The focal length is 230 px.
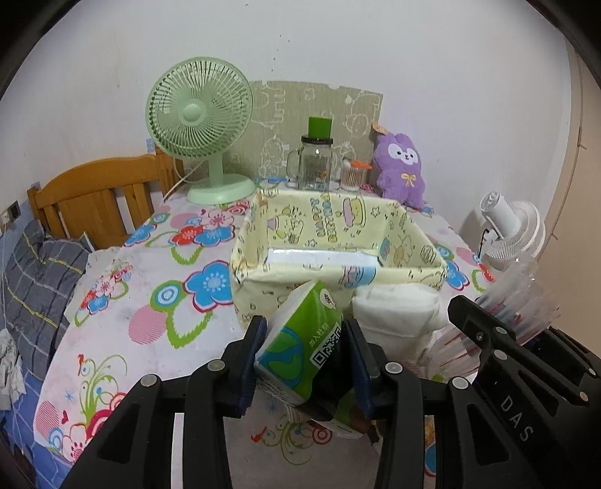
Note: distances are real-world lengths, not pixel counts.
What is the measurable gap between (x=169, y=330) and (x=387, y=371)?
24.2cm

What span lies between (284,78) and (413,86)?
36.6 cm

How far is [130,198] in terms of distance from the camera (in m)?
0.589

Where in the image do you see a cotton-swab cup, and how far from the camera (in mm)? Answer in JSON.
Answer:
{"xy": [351, 175], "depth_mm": 558}

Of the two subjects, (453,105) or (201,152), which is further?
(453,105)

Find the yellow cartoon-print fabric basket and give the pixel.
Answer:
[259, 233]

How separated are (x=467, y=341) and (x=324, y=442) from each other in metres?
0.140

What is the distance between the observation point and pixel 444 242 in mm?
421

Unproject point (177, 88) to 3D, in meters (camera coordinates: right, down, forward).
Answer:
(-0.226, -0.312, 0.280)

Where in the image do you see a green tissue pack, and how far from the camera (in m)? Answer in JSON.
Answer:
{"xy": [304, 350], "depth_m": 0.092}

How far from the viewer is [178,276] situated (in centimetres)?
29.6

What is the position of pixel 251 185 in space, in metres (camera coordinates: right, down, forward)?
(-0.127, -0.191, 0.539)

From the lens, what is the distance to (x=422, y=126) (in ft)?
1.770

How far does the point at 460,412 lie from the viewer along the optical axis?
4.9 cm

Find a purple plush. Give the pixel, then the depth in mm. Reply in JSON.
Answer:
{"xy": [402, 169], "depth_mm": 507}

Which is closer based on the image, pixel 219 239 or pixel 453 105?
pixel 219 239

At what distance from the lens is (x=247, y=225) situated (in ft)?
0.727

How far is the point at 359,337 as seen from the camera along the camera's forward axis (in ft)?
0.321

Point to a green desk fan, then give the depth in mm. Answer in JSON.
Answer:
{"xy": [199, 124], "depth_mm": 333}

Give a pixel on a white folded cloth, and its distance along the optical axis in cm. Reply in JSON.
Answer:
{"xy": [394, 312], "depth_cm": 16.4}

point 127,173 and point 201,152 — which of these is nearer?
point 201,152

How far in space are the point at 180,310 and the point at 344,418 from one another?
23.3 cm

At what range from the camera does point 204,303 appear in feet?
0.862
